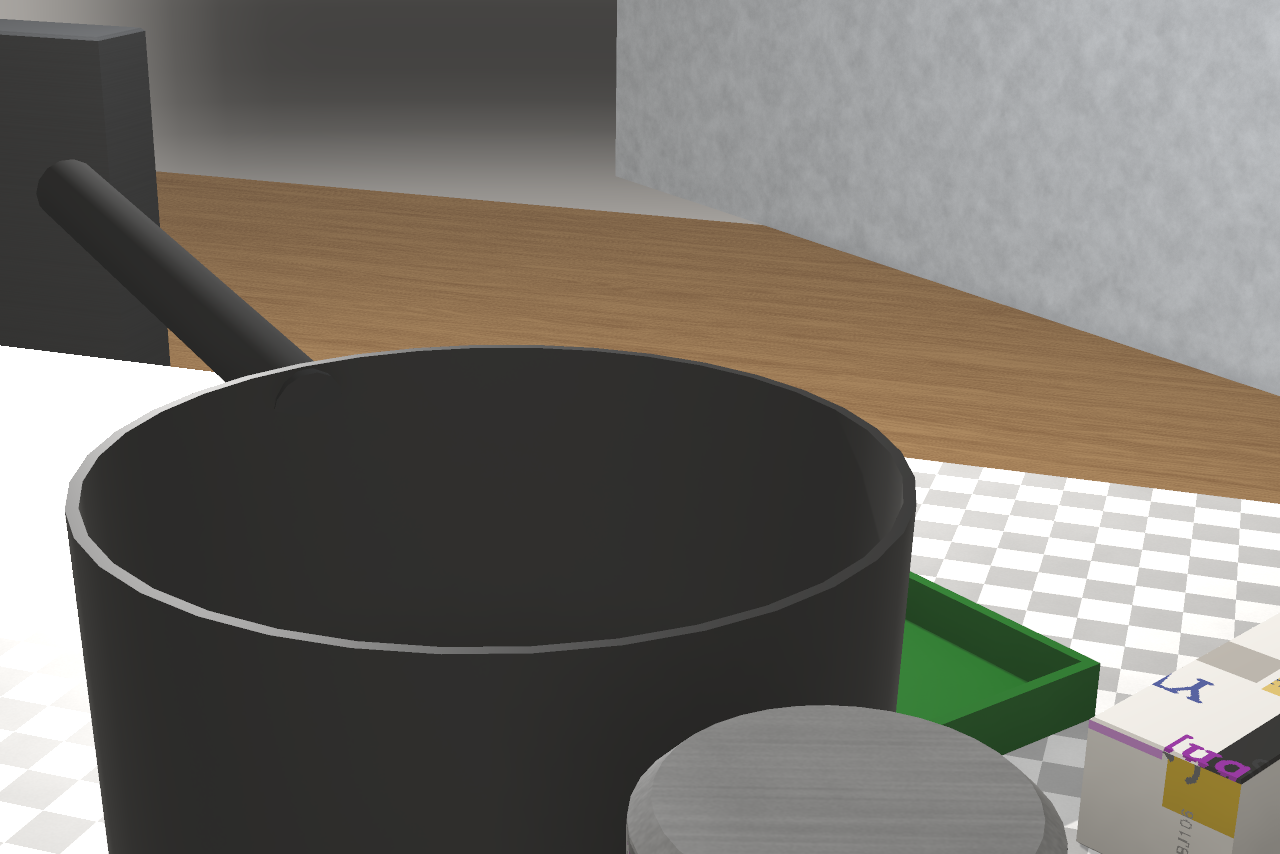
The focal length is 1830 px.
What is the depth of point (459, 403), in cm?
53.6
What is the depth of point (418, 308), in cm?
441.3
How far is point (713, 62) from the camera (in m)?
5.344
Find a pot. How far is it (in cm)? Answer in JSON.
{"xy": [451, 555], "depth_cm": 55.0}
